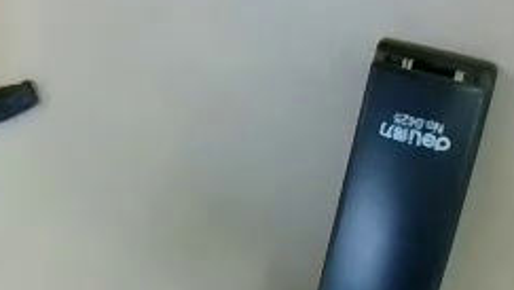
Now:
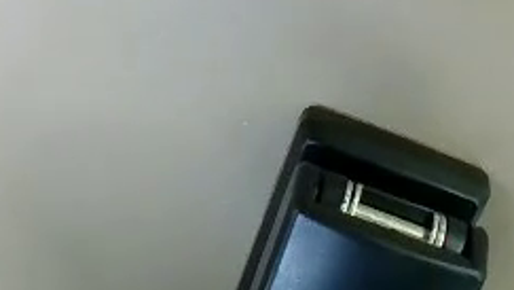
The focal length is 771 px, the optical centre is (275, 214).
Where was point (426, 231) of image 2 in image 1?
[451, 77]
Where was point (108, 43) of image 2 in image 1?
[259, 19]
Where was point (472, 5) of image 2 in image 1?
out of view
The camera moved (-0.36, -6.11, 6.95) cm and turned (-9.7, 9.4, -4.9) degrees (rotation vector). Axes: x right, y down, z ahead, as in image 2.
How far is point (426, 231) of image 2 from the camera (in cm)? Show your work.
Same point in image 1: (451, 77)
Lens distortion: small
Corrected for the turn = (451, 77) rotated by (9.7, -9.4, 4.9) degrees = (343, -47)
Disparity in y = -47 - 231 = -278 px
Pixels from centre = -47 - 214 = -261 px
Depth = (focal length * move down - pixels from centre * move ahead) / disparity = (771 * (-6.11) - (-261) * 6.95) / (-278) = (-4710.81 - (-1813.95)) / (-278) = -2896.86 / (-278) = 10.4 cm
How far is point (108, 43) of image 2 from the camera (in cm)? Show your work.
Same point in image 1: (259, 19)
Lens distortion: too large to triangulate
Depth by eye ≈ 12.3 cm
